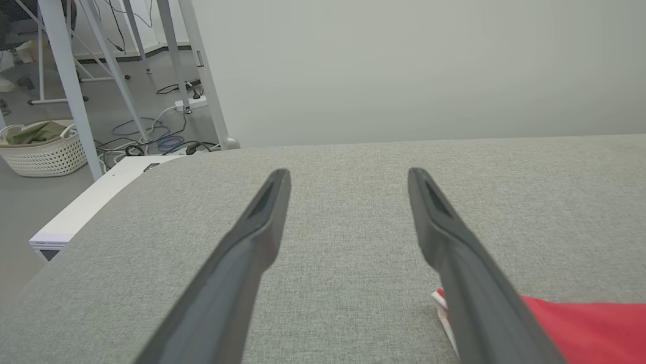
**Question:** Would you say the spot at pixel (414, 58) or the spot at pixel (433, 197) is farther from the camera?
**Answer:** The spot at pixel (414, 58).

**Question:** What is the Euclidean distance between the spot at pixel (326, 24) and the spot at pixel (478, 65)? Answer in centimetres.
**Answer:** About 31.6 centimeters.

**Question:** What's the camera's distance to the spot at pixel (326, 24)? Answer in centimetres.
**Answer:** About 56.2 centimeters.

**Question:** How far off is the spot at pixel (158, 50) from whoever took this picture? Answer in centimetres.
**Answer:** About 251.2 centimeters.

